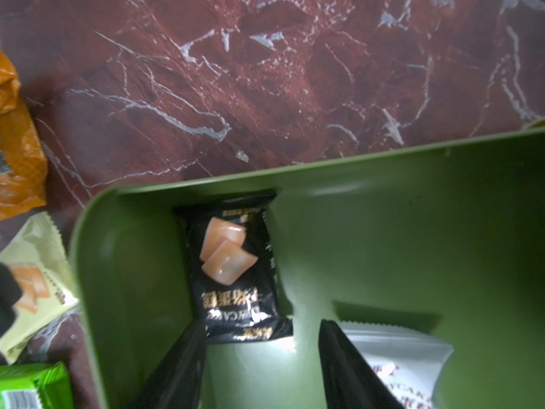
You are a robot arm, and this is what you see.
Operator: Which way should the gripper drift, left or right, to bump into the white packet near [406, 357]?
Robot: right
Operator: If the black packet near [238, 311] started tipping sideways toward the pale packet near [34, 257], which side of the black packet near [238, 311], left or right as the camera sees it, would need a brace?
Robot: left
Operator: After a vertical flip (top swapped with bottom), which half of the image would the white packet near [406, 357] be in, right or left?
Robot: right
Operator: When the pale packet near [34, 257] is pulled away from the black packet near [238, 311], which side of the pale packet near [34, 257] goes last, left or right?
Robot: right
